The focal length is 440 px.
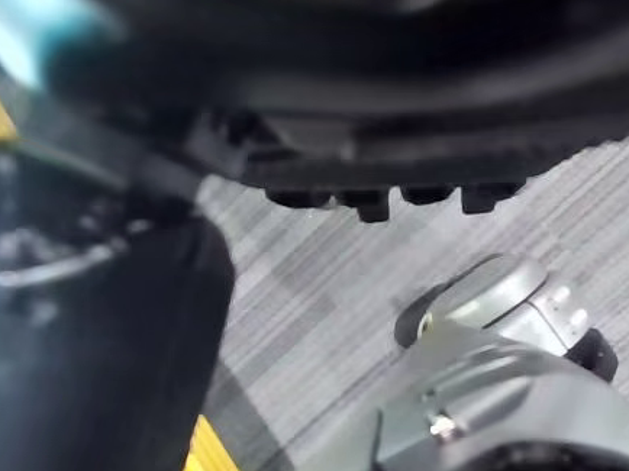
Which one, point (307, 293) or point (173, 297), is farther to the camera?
point (307, 293)

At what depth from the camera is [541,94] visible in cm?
4.8

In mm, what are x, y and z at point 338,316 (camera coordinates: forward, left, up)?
(655, -37, -124)

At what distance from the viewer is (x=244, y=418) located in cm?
68.1

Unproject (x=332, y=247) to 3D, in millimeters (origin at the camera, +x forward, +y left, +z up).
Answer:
(674, -29, -20)

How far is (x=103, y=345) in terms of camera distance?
0.046 meters

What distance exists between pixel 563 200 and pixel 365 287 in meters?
0.293

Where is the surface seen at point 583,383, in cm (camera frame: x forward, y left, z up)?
(15.9, -10.4, -5.7)

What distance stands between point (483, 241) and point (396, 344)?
0.190 m

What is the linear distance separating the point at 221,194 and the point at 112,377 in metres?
0.717

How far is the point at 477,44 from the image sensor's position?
44 mm

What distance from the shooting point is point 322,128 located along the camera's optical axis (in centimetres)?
5.1

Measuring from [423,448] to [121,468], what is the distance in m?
0.091

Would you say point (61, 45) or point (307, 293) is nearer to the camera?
point (61, 45)

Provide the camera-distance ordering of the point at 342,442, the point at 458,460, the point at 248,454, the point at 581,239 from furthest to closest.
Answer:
the point at 248,454 → the point at 581,239 → the point at 342,442 → the point at 458,460

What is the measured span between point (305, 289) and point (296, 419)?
0.199 metres

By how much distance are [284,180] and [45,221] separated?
1.12 inches

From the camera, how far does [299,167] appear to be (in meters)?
0.060

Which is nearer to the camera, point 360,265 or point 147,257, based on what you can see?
point 147,257

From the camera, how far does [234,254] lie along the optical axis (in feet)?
2.371

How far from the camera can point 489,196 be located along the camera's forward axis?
0.381ft

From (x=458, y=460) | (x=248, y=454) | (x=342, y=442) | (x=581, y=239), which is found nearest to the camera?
(x=458, y=460)

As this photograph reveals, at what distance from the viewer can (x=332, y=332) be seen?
0.655m
